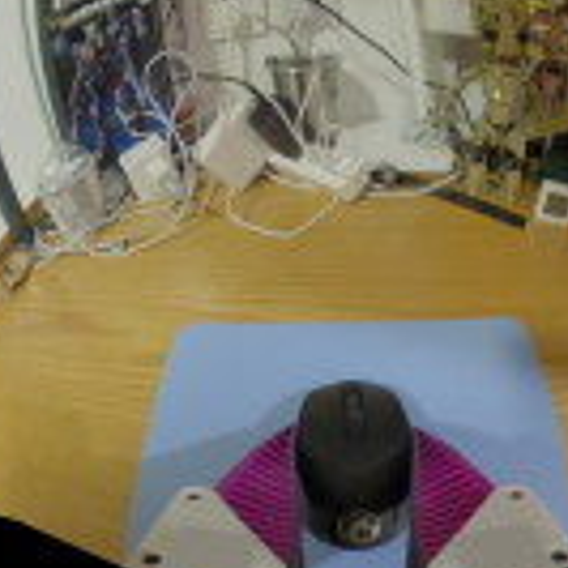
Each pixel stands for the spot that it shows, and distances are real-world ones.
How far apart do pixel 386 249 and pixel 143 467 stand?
25.8 cm

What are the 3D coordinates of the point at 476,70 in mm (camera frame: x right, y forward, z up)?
(206, 331, 246)

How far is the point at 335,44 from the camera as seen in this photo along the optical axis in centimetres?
41.7

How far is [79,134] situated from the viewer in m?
0.46

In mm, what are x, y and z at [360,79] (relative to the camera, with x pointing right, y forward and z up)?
(94, 445, 279)

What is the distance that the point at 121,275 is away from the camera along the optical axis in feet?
1.16

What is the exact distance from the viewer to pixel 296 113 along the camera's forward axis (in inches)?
14.08

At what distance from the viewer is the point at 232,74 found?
1.505ft

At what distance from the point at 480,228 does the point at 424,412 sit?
203 mm

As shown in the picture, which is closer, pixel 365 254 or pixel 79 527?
pixel 79 527

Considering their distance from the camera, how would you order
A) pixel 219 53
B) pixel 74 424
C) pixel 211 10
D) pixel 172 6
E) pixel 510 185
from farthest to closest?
pixel 219 53
pixel 211 10
pixel 172 6
pixel 510 185
pixel 74 424

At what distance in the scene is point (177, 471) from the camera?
20.3cm

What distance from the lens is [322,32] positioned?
1.334 ft

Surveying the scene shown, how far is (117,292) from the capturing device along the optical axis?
1.100 ft

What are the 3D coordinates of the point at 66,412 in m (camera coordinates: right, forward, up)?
(-0.179, 0.247, -0.099)

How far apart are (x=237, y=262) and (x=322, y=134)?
0.654 feet

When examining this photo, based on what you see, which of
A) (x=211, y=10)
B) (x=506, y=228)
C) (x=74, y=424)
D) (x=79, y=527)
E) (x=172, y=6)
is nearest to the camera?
(x=79, y=527)

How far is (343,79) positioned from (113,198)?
1.132 ft

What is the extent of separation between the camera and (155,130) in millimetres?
455

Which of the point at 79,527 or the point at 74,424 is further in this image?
the point at 74,424

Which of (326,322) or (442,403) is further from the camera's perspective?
(326,322)

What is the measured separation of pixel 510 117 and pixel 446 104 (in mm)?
81

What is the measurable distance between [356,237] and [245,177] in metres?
0.15
